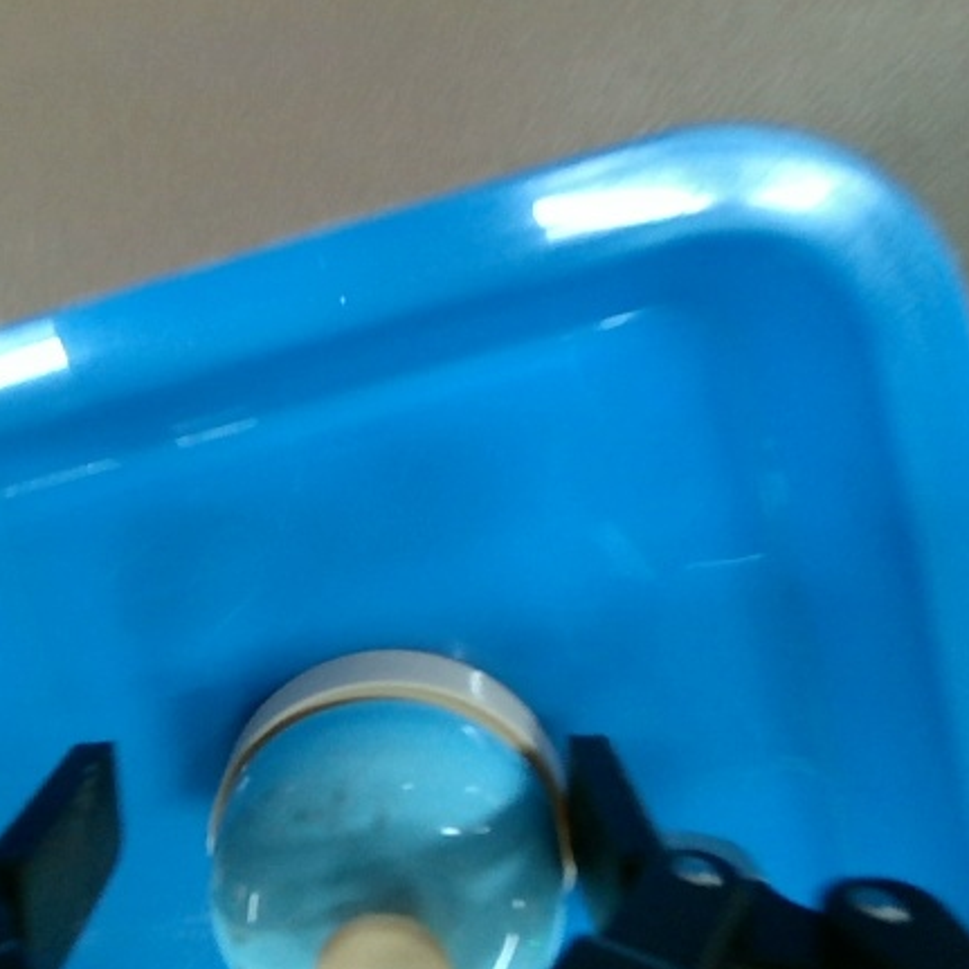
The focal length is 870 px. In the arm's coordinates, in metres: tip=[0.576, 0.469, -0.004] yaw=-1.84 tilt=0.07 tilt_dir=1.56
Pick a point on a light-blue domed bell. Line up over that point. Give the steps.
Light-blue domed bell: pixel (390, 828)
Where the gripper would land: (341, 765)
Gap right in the image ≈ 0.012 m
Gap up in the image ≈ 0.014 m (measured parallel to the ground, though from here the point appears below the landing spot)
Image right, in the arm's axes = (cos(yaw), sin(yaw)) = (cos(-1.84), sin(-1.84)) = (-0.266, -0.964)
Image up, in the arm's axes = (-sin(yaw), cos(yaw)) = (0.964, -0.266)
Move = gap right * image right + gap up * image up = 0.012 * (-0.266, -0.964) + 0.014 * (0.964, -0.266) = (0.010, -0.015) m
Goal = tip + move = (0.576, 0.469) + (0.010, -0.015) = (0.586, 0.454) m
Length of the move = sqrt(0.010^2 + (-0.015)^2) = 0.018 m
Lined up already (within 0.02 m)? 0.018 < 0.02, so yes
